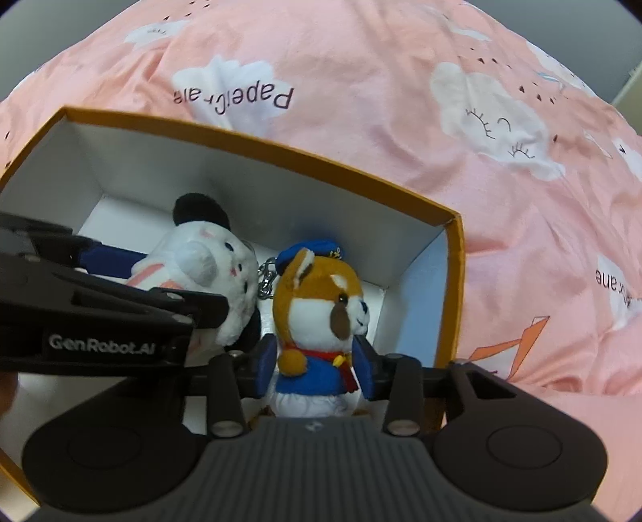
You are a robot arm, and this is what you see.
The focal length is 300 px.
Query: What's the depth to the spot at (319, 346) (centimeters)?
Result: 16.2 cm or so.
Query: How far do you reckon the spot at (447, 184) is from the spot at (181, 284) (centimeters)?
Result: My estimate is 22.0 cm.
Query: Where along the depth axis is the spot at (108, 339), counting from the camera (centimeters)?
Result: About 6.3 cm from the camera.
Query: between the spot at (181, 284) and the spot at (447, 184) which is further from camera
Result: Looks like the spot at (447, 184).
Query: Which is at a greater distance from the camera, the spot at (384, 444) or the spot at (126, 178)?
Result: I'd go with the spot at (126, 178).
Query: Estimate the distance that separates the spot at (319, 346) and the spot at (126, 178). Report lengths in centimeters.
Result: Close to 20.0 cm.
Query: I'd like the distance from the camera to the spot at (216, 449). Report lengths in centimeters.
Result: Depth: 4.8 cm.
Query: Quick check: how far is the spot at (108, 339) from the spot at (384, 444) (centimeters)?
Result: It's about 6.9 cm.
